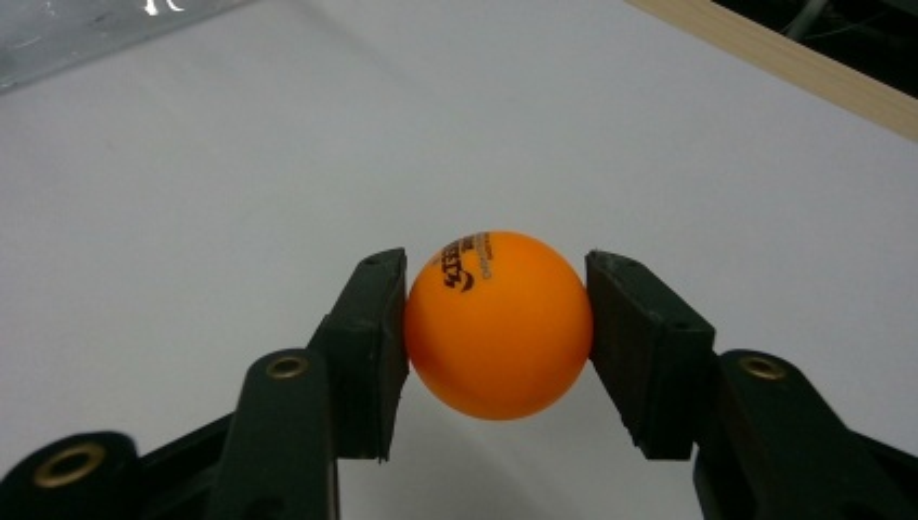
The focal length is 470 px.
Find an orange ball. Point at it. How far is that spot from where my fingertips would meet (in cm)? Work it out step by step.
Where the fingertips would meet: at (495, 287), depth ≈ 11.2 cm
Orange ball: at (499, 317), depth ≈ 8.1 cm
Forward = object depth − fingertip depth = 8.1 − 11.2 = -3.1 cm
Right of the fingertips ≈ -0.2 cm
Down from the fingertips ≈ 0.3 cm
Distance = √(forward² + right² + down²) = √((-3.1)² + (-0.2)² + 0.3²) = 3.1 cm
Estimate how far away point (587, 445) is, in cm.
15.4
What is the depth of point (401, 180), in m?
0.211
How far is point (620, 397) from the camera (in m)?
0.083
